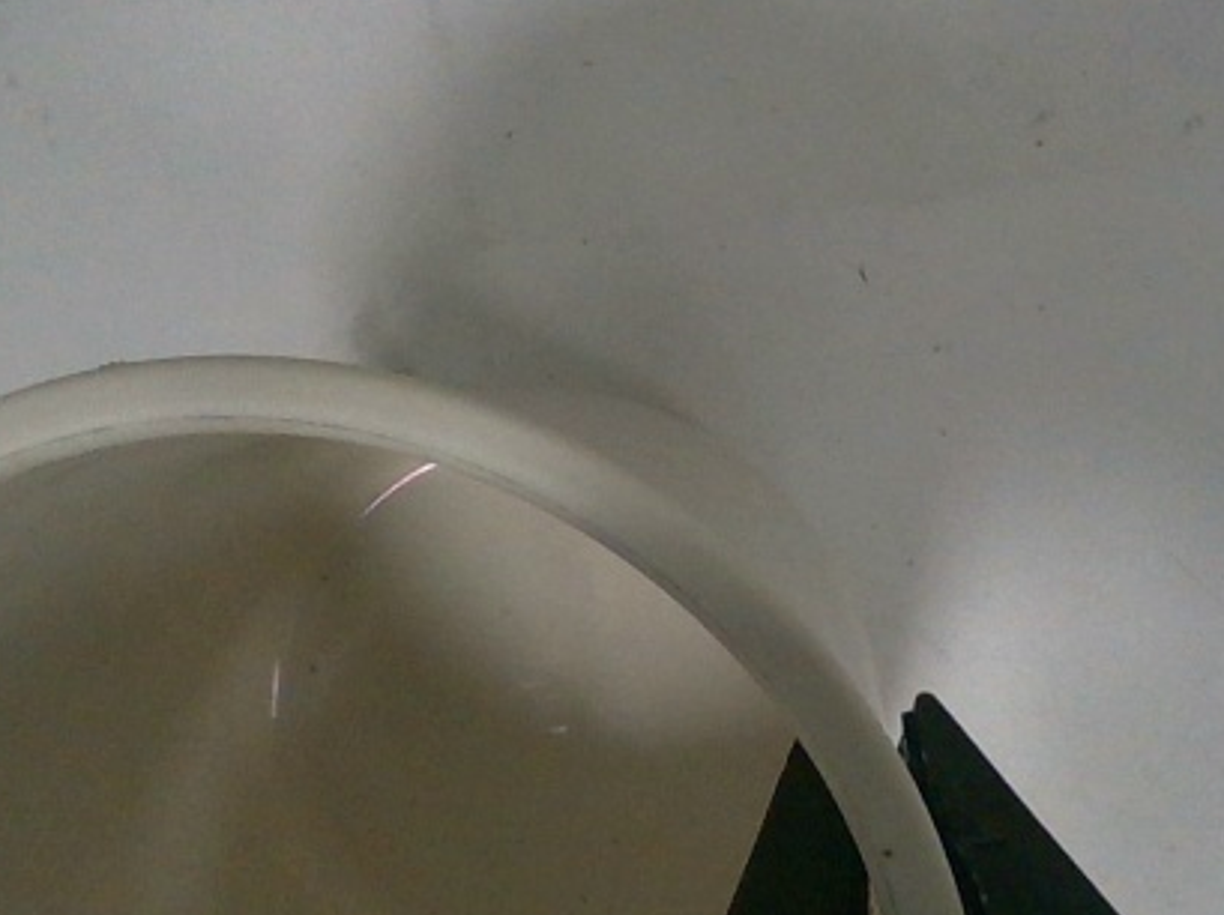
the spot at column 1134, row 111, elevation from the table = 0.0 centimeters
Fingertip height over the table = 6.5 centimeters
